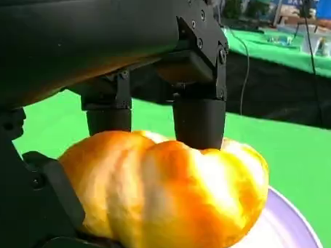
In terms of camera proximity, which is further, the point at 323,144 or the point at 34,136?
the point at 323,144

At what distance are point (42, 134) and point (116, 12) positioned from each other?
322 mm

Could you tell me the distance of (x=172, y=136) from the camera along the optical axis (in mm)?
388

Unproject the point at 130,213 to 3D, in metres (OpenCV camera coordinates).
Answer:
(-0.012, 0.031, 0.099)

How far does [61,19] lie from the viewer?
2.46 inches

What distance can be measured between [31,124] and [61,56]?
1.164 ft

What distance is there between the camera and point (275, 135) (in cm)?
43.0

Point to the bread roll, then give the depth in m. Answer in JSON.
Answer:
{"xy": [166, 200], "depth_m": 0.100}

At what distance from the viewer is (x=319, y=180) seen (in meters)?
0.318

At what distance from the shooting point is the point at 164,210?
0.099 m

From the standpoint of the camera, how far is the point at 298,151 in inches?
15.14

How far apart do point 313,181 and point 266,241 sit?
0.452 feet

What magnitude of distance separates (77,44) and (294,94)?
81.9 cm

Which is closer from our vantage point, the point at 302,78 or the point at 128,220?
the point at 128,220

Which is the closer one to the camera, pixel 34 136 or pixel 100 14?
pixel 100 14

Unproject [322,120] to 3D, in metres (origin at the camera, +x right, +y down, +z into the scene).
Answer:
(0.448, -0.008, 0.788)

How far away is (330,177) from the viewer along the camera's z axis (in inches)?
12.89

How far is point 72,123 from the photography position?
401 mm
